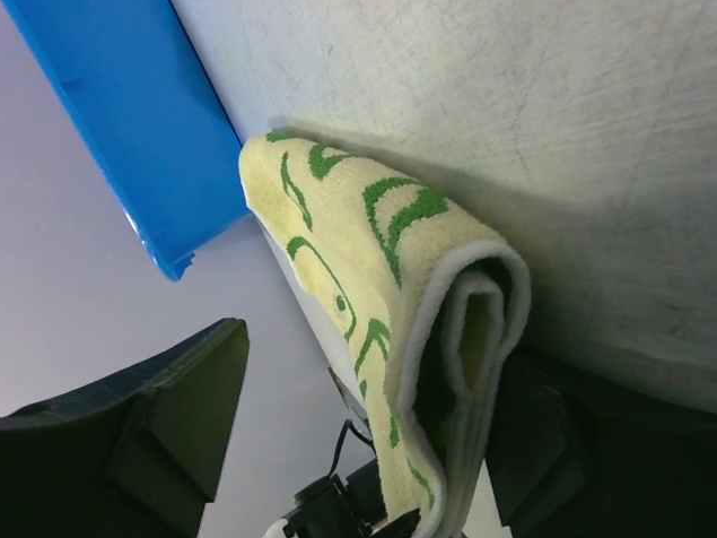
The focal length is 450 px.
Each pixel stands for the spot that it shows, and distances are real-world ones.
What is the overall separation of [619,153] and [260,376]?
0.766 m

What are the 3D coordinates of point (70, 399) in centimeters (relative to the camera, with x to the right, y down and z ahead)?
(-5.2, 2.4, 8.0)

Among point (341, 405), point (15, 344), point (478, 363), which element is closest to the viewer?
point (478, 363)

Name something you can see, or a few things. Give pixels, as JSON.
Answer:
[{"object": "pale green towel", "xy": [369, 234]}]

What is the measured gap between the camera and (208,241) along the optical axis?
1.449 feet

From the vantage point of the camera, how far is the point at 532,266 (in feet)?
0.357

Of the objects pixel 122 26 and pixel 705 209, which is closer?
pixel 705 209

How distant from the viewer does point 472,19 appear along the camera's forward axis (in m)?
0.088

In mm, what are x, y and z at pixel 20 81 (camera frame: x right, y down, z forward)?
(-488, -270, 630)

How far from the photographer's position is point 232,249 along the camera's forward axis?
29.18 inches

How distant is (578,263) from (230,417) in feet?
0.319

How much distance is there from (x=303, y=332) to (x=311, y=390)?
0.109 meters

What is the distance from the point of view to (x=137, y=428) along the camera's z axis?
0.071 metres

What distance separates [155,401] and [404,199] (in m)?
0.073

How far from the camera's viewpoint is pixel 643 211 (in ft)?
0.243

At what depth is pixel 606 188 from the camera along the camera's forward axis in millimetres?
78

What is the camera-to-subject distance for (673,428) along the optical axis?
1.97 inches

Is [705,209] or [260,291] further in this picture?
[260,291]
